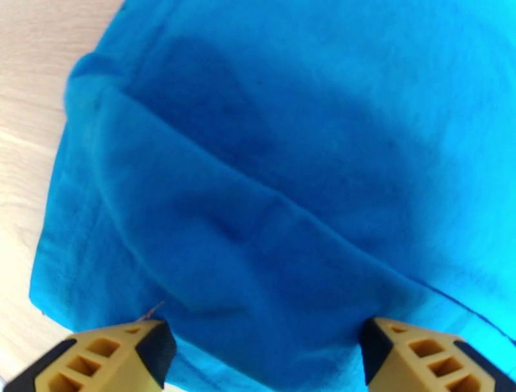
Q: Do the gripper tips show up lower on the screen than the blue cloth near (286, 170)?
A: Yes
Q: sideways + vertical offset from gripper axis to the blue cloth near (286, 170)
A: Right by 0.4cm, up by 5.9cm
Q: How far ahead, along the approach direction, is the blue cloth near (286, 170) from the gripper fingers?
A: 0.8cm
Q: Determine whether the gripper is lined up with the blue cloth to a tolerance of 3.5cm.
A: No
